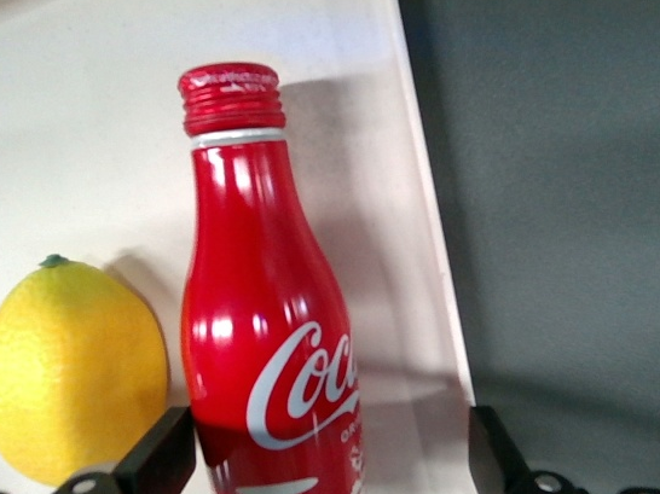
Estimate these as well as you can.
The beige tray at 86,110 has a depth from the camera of 7.3 inches.
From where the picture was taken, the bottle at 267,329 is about 4.7 inches away.
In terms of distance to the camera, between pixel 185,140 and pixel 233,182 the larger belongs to pixel 185,140.
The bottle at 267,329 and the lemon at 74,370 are 2.9 inches apart.
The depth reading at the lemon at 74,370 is 5.9 inches.
